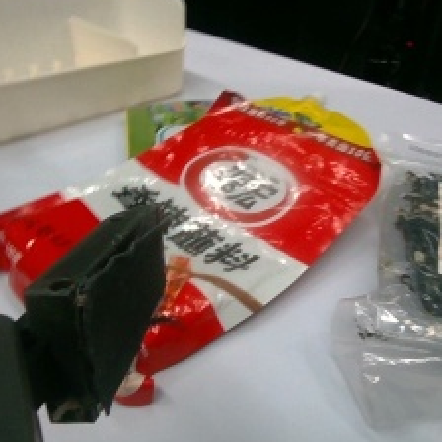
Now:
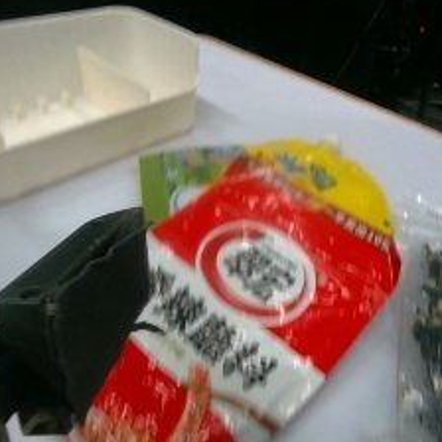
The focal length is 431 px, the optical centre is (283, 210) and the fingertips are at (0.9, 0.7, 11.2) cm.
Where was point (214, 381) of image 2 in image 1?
[194, 267]
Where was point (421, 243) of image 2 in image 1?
[405, 169]
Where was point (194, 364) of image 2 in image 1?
[175, 254]
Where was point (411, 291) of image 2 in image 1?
[394, 198]
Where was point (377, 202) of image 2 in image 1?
[361, 138]
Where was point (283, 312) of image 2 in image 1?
[265, 216]
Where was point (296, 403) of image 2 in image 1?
[278, 287]
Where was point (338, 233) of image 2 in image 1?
[320, 151]
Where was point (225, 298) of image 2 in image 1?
[209, 207]
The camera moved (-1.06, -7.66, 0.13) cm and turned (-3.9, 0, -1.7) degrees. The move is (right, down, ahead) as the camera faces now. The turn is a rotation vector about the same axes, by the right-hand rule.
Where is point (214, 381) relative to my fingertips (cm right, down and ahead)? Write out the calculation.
Same point in image 1: (194, 267)
Lens distortion: small
Corrected for the turn = (194, 267) rotated by (3.9, 0, 1.7) degrees = (193, 235)
Shift in y = 235 - 381 = -146 px
Pixels from centre = 235 - 210 = 25 px
Depth = (focal length * move down - pixels from centre * move ahead) / shift = (431 * (-7.66) - 25 * 0.13) / (-146) = (-3301.46 - 3.25) / (-146) = -3304.71 / (-146) = 22.6 cm
Right of the camera = (x - centre x) * depth / focal length = (214 - 283) * 22.6 / 431 = -3.6 cm
Down from the camera = (y - centre y) * depth / focal length = (381 - 210) * 22.6 / 431 = 9.0 cm
From the fingertips = (right, down, depth) - fingertips = (-3.6, 9.0, 22.6) - (0.9, 0.7, 11.2) = (-4.5, 8.3, 11.4) cm
If I closed now, would that point be between the fingertips? no
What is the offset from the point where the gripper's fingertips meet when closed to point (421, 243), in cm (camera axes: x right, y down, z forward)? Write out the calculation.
Same point in image 1: (405, 169)
Lens distortion: small
Corrected for the turn = (405, 169) rotated by (3.9, 0, 1.7) degrees = (408, 143)
Shift in y = 143 - 243 = -100 px
Pixels from centre = 143 - 210 = -67 px
Depth = (focal length * move down - pixels from centre * move ahead) / shift = (431 * (-7.66) - (-67) * 0.13) / (-100) = (-3301.46 - (-8.71)) / (-100) = -3292.75 / (-100) = 32.9 cm
Right of the camera = (x - centre x) * depth / focal length = (421 - 283) * 32.9 / 431 = 10.5 cm
Down from the camera = (y - centre y) * depth / focal length = (243 - 210) * 32.9 / 431 = 2.5 cm
From the fingertips = (right, down, depth) - fingertips = (10.5, 2.5, 32.9) - (0.9, 0.7, 11.2) = (9.6, 1.8, 21.7) cm
If I closed now, would that point be between the fingertips? no
